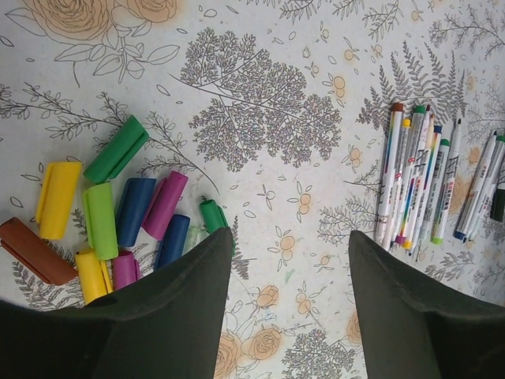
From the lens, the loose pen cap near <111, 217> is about nineteen centimetres away.
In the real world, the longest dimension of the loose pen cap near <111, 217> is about four centimetres.
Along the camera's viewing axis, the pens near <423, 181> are thirty-three centimetres out.
